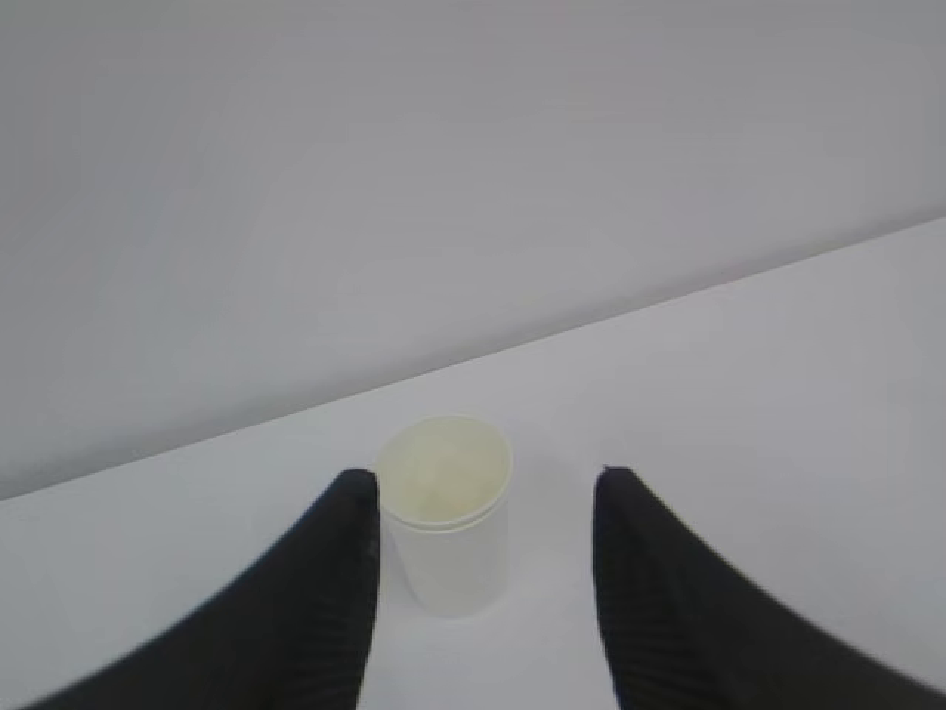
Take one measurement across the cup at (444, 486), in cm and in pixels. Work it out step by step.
Actual span ≈ 10.2 cm
Endpoints: (444, 416), (444, 616)
Apparent span = 616 - 416 = 200 px
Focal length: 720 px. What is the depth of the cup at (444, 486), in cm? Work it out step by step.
Distance = focal length × actual span / apparent span = 720 × 10.2 / 200 = 36.7 cm
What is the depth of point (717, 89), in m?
0.508
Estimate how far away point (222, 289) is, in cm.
47.2
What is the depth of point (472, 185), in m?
0.488
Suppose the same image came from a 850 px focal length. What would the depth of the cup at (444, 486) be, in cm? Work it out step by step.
Distance = focal length × actual span / apparent span = 850 × 10.2 / 200 = 43.4 cm
